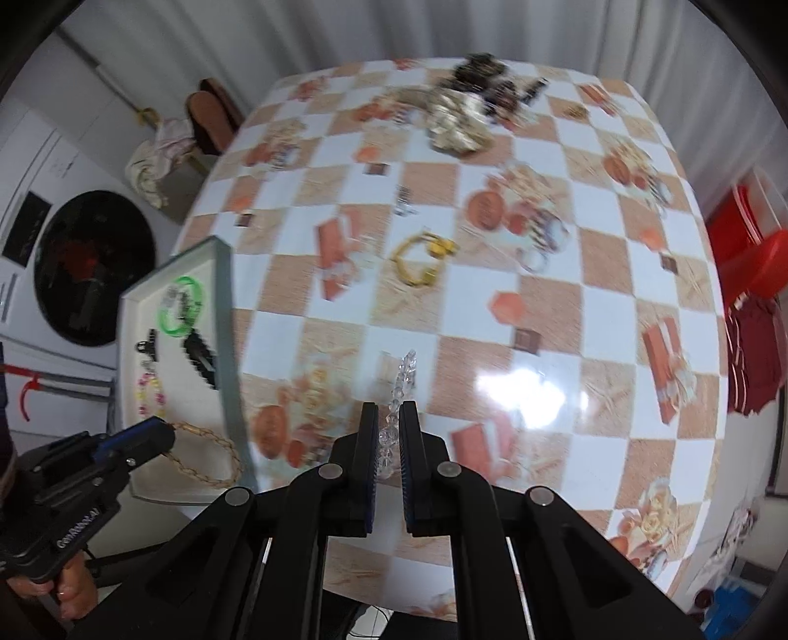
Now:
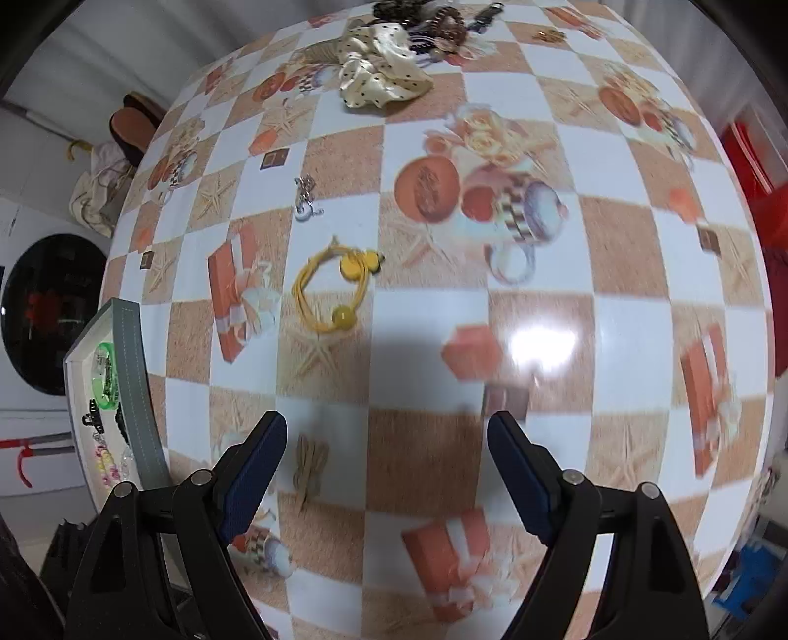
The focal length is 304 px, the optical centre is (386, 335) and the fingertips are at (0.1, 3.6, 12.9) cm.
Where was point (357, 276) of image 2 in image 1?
[441, 254]
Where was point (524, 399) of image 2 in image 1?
[538, 340]
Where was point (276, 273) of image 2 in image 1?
[377, 245]
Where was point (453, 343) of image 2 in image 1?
[496, 301]
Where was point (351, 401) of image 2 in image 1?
[427, 331]
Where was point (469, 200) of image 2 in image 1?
[510, 221]
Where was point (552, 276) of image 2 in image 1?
[557, 271]
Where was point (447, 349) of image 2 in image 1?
[492, 305]
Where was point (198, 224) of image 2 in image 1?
[305, 201]
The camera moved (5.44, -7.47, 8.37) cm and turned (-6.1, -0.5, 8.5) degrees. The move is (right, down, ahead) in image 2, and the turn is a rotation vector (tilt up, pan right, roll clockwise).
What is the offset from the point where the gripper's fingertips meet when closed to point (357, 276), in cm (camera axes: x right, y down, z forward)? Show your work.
Match in image 1: (441, 254)
Lens distortion: small
Without the rotation = (441, 254) rotated by (6.1, 0.5, -8.5) degrees = (430, 210)
Parallax in x = 430 - 357 = 73 px
Pixels from centre = 430 - 386 = 44 px
Depth = (focal length × move right - pixels from centre × move ahead) / parallax = (304 × 5.44 - 44 × 8.37) / 73 = (1653.76 - 368.28) / 73 = 1285.48 / 73 = 17.6 cm
Right of the camera = (x - centre x) × depth / focal length = (357 - 386) × 17.6 / 304 = -1.7 cm
Down from the camera = (y - centre y) × depth / focal length = (276 - 335) × 17.6 / 304 = -3.4 cm
Offset = (right, down, depth) - fingertips = (-1.7, -3.4, 17.6) - (0.1, 3.6, 12.9) = (-1.8, -7.0, 4.7) cm
Between the fingers? no
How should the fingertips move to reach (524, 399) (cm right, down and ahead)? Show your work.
Match in image 1: (538, 340)
Lens distortion: too large to triangulate
Depth by eye ≈ 14.9 cm
Right of the camera ≈ 7.4 cm
Down from the camera ≈ 3.4 cm
Offset = (right, down, depth) - fingertips = (7.4, 3.4, 14.9) - (0.1, 3.6, 12.9) = (7.3, -0.2, 2.0) cm
Between the fingers? no
